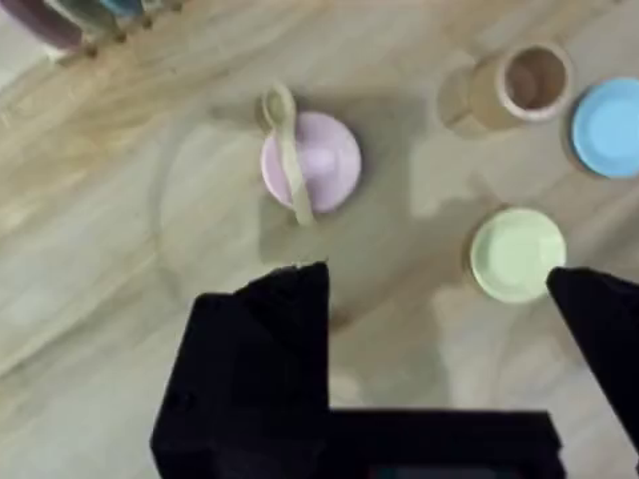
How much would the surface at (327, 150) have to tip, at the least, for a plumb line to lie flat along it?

84°

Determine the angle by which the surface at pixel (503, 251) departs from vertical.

89°

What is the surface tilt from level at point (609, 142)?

1°

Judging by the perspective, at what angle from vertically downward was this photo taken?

7°

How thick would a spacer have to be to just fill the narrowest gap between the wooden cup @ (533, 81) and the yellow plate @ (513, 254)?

6.4 cm

